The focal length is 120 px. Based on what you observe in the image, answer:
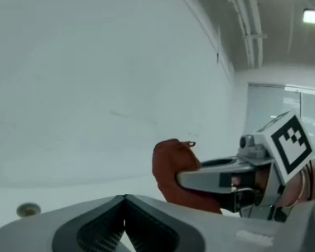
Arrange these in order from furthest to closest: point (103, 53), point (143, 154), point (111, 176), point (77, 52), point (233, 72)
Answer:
point (233, 72), point (143, 154), point (111, 176), point (103, 53), point (77, 52)

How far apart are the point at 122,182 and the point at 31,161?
405 mm

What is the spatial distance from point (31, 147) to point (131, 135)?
0.427 m

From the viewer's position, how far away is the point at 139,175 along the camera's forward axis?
677 mm

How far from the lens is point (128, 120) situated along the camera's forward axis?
0.578 metres

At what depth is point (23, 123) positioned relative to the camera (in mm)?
253

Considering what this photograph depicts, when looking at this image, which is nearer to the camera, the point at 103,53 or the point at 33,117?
the point at 33,117

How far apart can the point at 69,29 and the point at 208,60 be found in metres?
1.365

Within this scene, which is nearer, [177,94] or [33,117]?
[33,117]

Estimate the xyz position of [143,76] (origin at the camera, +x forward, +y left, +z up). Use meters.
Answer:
(0.625, 0.064, 0.255)

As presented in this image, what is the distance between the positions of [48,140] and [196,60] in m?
1.212

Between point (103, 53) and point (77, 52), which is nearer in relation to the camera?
point (77, 52)

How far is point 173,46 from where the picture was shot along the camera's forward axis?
802 millimetres

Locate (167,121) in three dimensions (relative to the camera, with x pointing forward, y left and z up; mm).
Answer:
(822, -68, 30)

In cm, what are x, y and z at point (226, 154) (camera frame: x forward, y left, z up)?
(255.0, -147.5, -57.6)

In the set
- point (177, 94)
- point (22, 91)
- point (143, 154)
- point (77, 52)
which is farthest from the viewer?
point (177, 94)

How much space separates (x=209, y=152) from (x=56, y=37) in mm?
1859

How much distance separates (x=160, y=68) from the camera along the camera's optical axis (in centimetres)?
71.6

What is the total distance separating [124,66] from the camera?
53.0 cm

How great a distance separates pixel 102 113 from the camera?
47.3 cm

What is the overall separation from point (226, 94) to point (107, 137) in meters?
2.167

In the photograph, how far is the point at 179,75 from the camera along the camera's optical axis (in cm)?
87.7

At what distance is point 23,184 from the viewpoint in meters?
0.240
